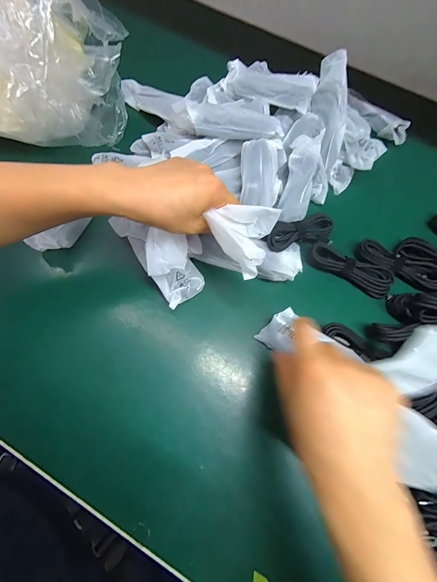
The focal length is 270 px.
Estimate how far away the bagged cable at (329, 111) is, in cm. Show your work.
Edge pixels: (334, 51), (328, 175)
True span ~ 17.7 cm
Span in pixels = sqrt((334 - 328)**2 + (175 - 51)**2) = 124 px
Depth = focal length * true span / span in pixels = 270 * 17.7 / 124 = 38.5 cm
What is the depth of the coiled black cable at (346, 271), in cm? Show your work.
Edge pixels: (307, 252), (390, 288)
True span ~ 11.6 cm
Span in pixels = sqrt((390 - 307)**2 + (288 - 252)**2) = 90 px
Depth = focal length * true span / span in pixels = 270 * 11.6 / 90 = 34.8 cm
